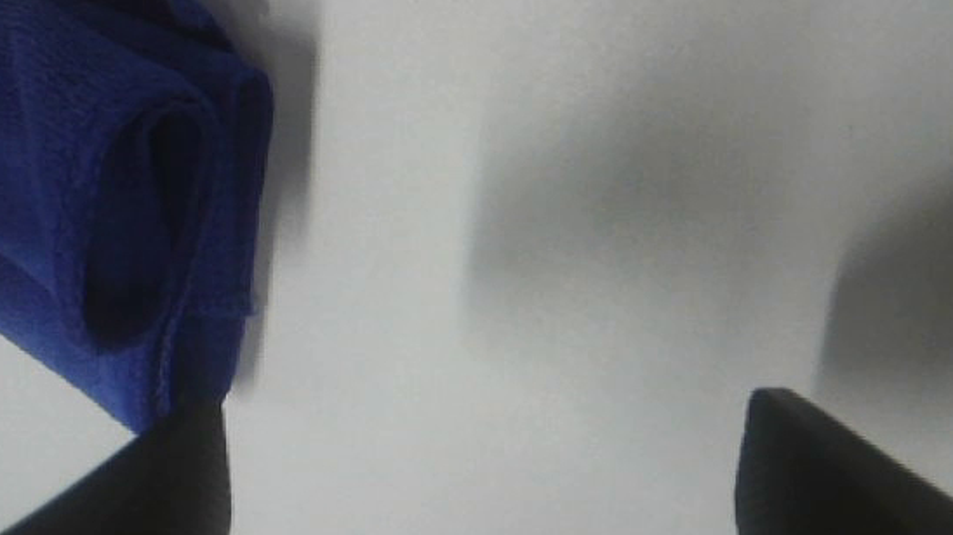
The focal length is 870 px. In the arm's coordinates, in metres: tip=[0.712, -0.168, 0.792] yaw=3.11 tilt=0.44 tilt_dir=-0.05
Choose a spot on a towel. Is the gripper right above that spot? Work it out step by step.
Towel: at (96, 120)
Spot straight below the gripper: (571, 337)
Gap right in the picture ~ -0.063 m
Gap up in the picture ~ 0.041 m
Picture right, in the arm's axes = (cos(yaw), sin(yaw)) = (cos(3.11), sin(3.11)) = (-1.000, 0.032)
Picture up, in the arm's axes = (-sin(yaw), cos(yaw)) = (-0.032, -1.000)
Move = gap right * picture right + gap up * picture up = -0.063 * (-1.000, 0.032) + 0.041 * (-0.032, -1.000) = (0.062, -0.043) m
Target = tip + move = (0.712, -0.168) + (0.062, -0.043) = (0.774, -0.211) m
Distance to move = sqrt(0.062**2 + (-0.043)**2) = 0.075 m
Lined up (within 0.02 m)? 0.075 >= 0.02, so no
